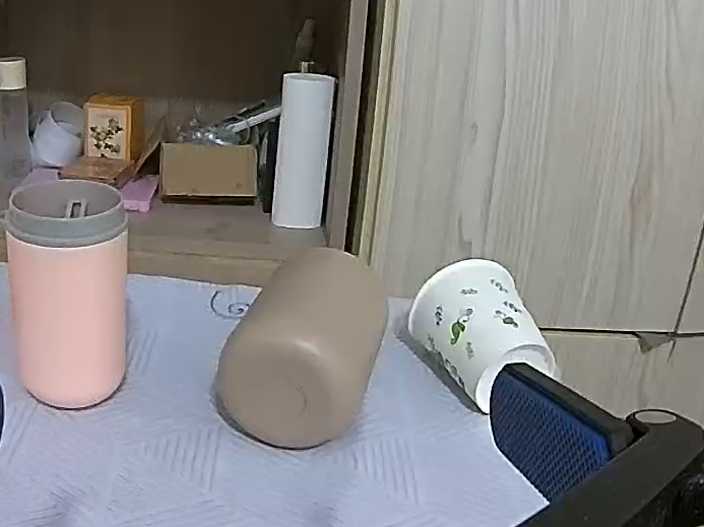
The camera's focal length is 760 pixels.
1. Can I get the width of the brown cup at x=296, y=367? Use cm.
That'd be about 6.8 cm.
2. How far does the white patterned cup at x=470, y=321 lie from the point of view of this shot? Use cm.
Estimated at 40.9 cm.
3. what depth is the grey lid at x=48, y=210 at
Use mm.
370 mm from the camera.
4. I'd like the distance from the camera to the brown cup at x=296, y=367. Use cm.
34.4 cm or so.
